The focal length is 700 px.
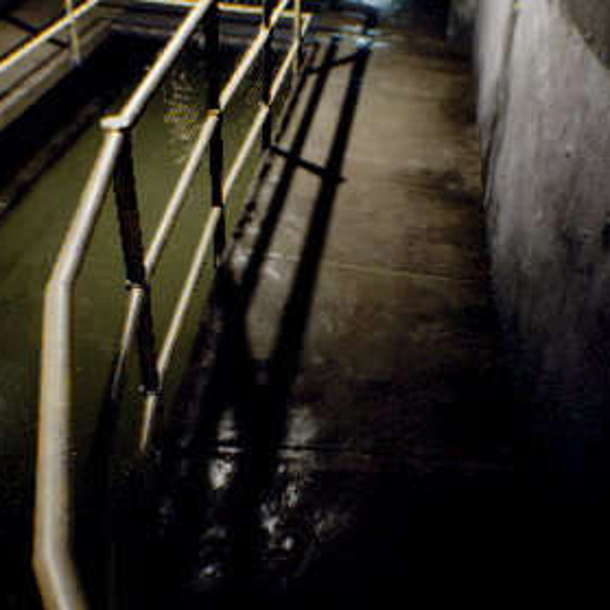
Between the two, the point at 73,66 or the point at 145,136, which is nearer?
the point at 73,66

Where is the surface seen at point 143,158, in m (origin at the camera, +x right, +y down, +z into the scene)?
(-1.46, -1.33, 6.55)

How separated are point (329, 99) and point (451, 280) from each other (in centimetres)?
234

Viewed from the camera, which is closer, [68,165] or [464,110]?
[464,110]

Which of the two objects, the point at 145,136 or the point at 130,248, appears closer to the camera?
the point at 130,248

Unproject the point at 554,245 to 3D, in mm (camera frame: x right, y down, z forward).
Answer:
(922, -214, 2540)

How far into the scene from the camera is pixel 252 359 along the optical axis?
9.89 ft

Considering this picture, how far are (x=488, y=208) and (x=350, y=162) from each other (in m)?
1.00

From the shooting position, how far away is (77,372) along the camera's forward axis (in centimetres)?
431

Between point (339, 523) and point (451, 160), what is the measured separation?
293cm

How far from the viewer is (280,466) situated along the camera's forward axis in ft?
8.40

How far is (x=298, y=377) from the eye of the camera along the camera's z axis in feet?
9.64

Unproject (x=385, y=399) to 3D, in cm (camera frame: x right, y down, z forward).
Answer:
(34, 39, 286)

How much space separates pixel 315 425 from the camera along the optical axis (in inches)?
107

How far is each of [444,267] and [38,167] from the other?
11.9 feet

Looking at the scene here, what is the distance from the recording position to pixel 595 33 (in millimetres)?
2250

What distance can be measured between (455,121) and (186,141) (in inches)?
112

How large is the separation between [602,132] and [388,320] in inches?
54.6

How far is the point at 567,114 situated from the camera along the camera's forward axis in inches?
98.4

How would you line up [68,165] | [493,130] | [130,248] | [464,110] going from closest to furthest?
[130,248], [493,130], [464,110], [68,165]

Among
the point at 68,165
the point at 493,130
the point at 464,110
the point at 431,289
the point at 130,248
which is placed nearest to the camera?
the point at 130,248

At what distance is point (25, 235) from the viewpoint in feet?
17.2

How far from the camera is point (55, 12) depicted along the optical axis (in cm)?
655
